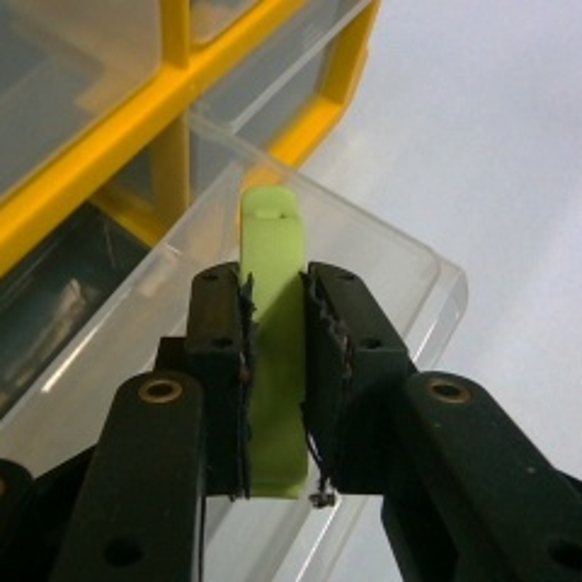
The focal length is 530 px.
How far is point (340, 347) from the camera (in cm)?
7.5
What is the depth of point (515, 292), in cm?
26.2
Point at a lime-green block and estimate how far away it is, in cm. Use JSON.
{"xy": [270, 221], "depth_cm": 9.4}
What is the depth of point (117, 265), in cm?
24.4
